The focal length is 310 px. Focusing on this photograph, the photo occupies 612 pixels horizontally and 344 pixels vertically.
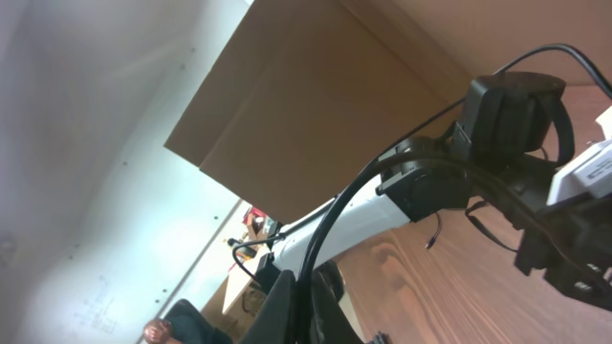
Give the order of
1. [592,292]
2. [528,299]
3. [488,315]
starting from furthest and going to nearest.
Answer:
[488,315] → [528,299] → [592,292]

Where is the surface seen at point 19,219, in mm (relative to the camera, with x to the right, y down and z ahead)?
(-2273, 386, 2463)

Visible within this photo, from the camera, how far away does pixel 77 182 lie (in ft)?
7.979

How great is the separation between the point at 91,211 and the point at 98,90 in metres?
0.987

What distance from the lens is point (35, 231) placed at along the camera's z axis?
250.8 centimetres

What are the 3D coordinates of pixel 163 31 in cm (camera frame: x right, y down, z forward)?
(-99.2, -99.5, 218.1)

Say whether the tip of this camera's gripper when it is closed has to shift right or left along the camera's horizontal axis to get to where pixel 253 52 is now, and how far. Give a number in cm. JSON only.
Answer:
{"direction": "left", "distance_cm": 15.3}

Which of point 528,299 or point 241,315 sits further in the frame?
point 241,315

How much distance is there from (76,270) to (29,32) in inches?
74.44

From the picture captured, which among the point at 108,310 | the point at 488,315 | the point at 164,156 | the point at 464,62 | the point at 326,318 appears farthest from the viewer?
the point at 108,310

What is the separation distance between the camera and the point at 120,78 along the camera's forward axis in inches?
88.25

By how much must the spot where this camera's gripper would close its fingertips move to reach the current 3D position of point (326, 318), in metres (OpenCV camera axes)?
(0.005, -0.005, -0.032)

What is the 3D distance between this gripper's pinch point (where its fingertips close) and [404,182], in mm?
228

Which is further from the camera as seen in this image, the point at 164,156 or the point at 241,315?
the point at 241,315

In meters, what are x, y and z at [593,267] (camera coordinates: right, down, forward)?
(0.205, 0.068, 0.217)

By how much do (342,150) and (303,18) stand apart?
0.433m

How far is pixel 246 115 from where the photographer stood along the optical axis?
1018 millimetres

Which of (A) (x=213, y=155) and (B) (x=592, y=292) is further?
(A) (x=213, y=155)

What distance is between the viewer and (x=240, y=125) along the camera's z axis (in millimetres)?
1026

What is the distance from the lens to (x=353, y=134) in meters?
1.046

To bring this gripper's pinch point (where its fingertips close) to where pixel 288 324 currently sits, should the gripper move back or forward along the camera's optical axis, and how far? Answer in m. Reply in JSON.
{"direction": "back", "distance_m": 0.033}

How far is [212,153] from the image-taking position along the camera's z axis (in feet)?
3.447

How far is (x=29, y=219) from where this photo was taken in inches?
97.30

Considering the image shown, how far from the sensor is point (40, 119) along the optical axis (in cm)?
226.7

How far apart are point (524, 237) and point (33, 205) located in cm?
320.6

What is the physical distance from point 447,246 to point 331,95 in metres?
0.564

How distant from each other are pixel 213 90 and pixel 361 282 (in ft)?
2.513
